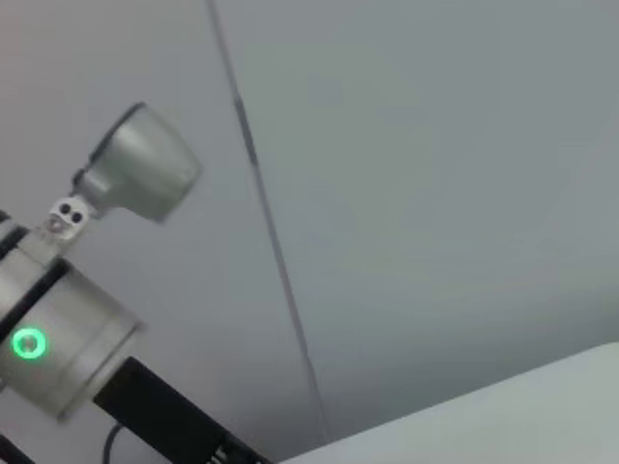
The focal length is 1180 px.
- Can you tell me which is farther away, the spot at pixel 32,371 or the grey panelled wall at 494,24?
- The grey panelled wall at 494,24.
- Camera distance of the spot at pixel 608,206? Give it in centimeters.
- About 85.2 centimeters.
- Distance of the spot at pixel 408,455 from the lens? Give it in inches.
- About 28.7 inches.
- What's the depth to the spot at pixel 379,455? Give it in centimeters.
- About 74.1 centimeters.
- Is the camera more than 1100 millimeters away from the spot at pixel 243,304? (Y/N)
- N.
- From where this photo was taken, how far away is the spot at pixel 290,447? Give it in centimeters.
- About 85.3 centimeters.
